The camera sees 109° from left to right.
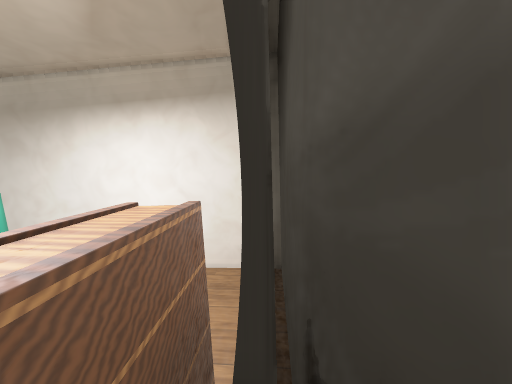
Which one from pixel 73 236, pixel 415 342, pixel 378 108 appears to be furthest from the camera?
pixel 73 236

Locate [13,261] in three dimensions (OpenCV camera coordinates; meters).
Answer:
(-0.449, 0.129, 0.340)

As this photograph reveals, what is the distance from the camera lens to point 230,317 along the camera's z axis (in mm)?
1768

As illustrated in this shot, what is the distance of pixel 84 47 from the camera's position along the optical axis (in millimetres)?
2023

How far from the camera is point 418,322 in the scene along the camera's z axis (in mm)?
125

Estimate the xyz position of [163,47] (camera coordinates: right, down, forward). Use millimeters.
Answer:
(-1042, -1628, 2071)

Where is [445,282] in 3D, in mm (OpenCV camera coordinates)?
(108, 52, 105)

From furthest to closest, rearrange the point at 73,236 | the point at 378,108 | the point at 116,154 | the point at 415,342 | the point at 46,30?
the point at 116,154
the point at 46,30
the point at 73,236
the point at 378,108
the point at 415,342

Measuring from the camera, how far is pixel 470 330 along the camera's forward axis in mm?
92

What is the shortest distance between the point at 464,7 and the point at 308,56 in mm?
440

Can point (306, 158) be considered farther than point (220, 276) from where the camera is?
No

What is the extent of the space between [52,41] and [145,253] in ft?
9.55

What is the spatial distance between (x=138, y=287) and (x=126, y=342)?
0.11 m

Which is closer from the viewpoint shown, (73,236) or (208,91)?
(73,236)

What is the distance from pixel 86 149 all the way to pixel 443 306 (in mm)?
3603

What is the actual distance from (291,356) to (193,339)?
2.828ft

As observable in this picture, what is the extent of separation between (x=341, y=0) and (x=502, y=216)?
31.1 cm

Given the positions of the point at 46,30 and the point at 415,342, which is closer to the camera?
the point at 415,342

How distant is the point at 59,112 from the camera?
8.418 feet

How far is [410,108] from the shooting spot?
12.8 centimetres

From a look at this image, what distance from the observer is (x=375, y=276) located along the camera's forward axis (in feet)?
0.58

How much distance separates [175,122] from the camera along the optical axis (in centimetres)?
244.4

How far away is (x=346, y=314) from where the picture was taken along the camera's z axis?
25.2 cm
